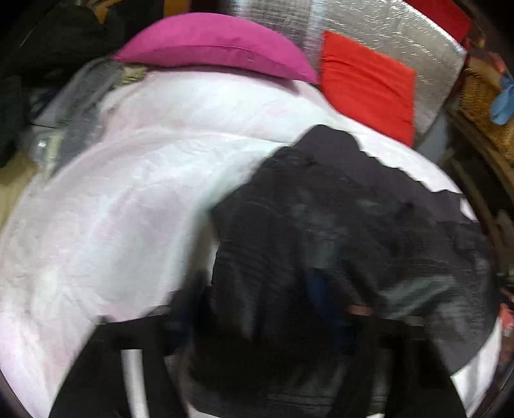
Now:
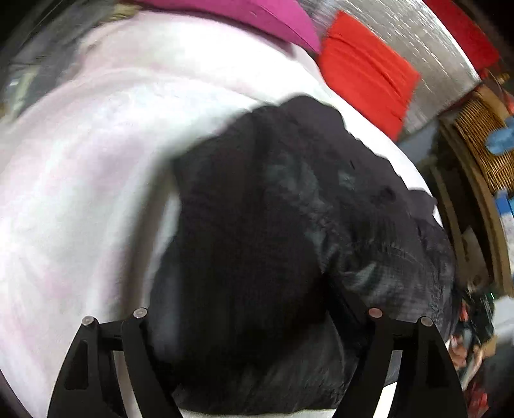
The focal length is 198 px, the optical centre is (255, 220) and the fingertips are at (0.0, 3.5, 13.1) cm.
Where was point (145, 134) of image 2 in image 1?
[182, 189]
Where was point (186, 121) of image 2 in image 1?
[215, 173]
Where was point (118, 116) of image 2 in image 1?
[155, 175]
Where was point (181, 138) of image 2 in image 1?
[215, 190]
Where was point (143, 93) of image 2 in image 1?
[172, 152]
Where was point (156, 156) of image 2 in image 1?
[195, 208]
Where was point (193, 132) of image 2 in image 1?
[224, 183]
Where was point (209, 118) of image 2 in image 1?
[236, 168]
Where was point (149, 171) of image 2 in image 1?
[191, 222]
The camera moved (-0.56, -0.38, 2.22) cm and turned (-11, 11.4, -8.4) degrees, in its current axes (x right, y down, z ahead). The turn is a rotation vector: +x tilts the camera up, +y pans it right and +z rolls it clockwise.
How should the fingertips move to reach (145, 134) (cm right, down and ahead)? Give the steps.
In image 1: (182, 189)
Lens distortion: too large to triangulate
Estimated depth: about 15.2 cm
Right of the camera: about -10.4 cm
Down from the camera: about -8.1 cm
From the fingertips = (right, down, depth) - fingertips = (-10.4, -8.1, 15.2) - (0.0, 3.5, 13.1) = (-10.4, -11.6, 2.1) cm
Between the fingers? no
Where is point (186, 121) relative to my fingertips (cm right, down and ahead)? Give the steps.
In image 1: (215, 173)
Lens distortion: too large to triangulate
Estimated depth: about 17.9 cm
Right of the camera: about -7.3 cm
Down from the camera: about -10.4 cm
From the fingertips = (right, down, depth) - fingertips = (-7.3, -10.4, 17.9) - (0.0, 3.5, 13.1) = (-7.3, -13.9, 4.8) cm
Between the fingers? no
